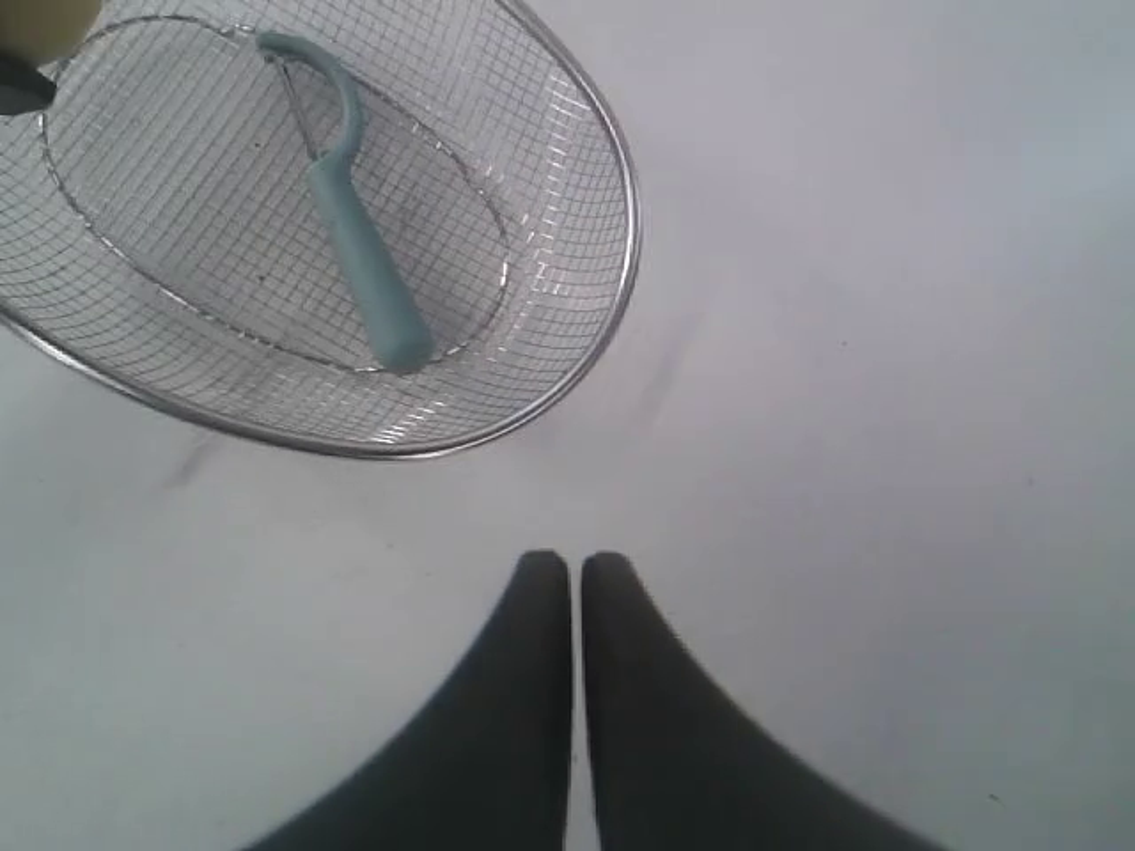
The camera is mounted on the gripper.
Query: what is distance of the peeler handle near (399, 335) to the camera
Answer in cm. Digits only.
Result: 35.6
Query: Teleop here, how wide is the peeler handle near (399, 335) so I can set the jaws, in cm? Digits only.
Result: 2.1
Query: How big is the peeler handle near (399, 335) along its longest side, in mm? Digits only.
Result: 99
